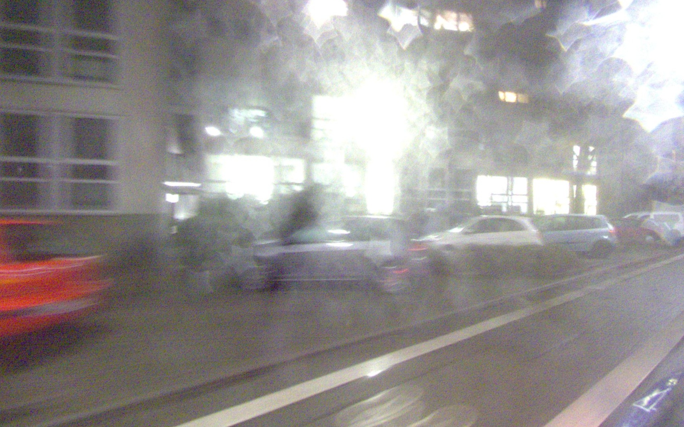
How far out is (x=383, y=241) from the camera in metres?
7.54

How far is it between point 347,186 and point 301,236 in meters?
15.2

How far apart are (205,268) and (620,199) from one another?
4154cm

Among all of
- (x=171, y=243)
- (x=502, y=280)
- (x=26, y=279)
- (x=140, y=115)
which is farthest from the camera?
(x=140, y=115)

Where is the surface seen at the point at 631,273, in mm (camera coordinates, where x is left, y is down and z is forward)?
(-7510, 1487, 10551)

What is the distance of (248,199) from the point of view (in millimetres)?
17595

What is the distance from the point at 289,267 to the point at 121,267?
5.38 meters

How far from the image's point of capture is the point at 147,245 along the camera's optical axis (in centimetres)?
1461

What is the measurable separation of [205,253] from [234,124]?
1000cm

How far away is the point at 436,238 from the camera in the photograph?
12.4m

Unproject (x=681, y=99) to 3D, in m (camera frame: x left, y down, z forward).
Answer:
(-24.69, -8.01, 29.51)

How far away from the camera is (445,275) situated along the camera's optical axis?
951cm

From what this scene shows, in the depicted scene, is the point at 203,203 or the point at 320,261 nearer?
the point at 320,261

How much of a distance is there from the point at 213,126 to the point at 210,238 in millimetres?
9878

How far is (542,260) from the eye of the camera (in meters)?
10.1

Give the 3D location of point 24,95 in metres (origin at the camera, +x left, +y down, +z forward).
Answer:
(9.11, -3.25, 11.00)

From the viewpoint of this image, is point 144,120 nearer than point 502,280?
No

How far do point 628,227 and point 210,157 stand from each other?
73.7 feet

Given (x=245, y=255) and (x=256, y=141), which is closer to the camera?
(x=245, y=255)

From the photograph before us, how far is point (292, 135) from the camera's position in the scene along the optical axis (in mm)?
20371

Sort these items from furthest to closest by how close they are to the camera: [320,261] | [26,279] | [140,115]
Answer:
1. [140,115]
2. [320,261]
3. [26,279]

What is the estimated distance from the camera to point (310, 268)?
7605 mm

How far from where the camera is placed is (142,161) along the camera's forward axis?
44.4 feet
